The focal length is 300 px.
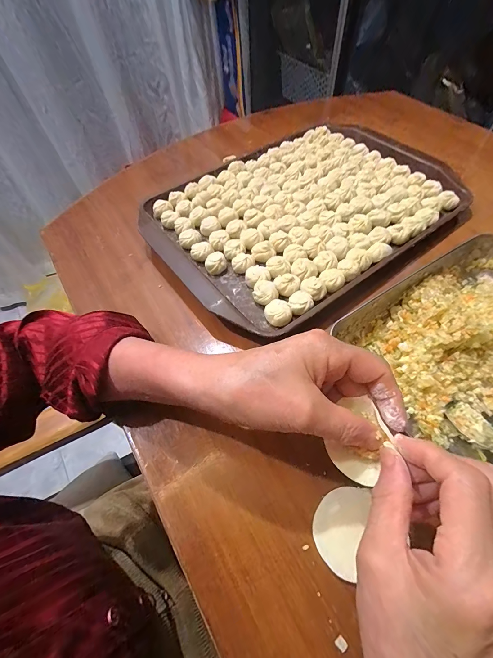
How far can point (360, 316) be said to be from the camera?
0.989ft

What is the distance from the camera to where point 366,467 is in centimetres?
20.7

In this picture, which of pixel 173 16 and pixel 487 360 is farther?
pixel 173 16

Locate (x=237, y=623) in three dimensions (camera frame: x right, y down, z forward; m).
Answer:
(-0.006, 0.206, 0.210)

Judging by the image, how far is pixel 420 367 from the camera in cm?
27.6

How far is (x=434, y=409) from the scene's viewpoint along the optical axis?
0.266m

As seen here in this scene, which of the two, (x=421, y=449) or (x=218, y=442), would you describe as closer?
(x=421, y=449)

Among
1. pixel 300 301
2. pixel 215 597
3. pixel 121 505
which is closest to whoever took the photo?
pixel 215 597

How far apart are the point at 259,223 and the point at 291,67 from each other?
112.7 centimetres

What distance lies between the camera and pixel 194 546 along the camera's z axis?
0.771 feet

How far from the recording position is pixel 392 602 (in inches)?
5.58

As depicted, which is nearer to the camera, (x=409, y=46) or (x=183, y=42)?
(x=409, y=46)

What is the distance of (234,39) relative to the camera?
1139 millimetres

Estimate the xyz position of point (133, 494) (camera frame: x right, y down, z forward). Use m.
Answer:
(-0.190, 0.278, 0.506)

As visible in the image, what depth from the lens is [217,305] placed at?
0.318m

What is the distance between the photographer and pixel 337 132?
52.3 centimetres

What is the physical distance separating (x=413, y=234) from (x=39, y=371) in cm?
44.2

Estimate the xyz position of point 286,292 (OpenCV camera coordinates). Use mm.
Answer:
(45, -40, 336)

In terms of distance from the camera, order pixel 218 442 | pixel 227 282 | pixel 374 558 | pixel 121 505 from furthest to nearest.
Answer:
pixel 121 505 → pixel 227 282 → pixel 218 442 → pixel 374 558

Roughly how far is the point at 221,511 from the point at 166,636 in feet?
0.847

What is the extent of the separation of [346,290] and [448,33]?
870mm

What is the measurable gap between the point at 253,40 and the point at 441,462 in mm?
1552

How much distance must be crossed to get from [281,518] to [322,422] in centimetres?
11.5
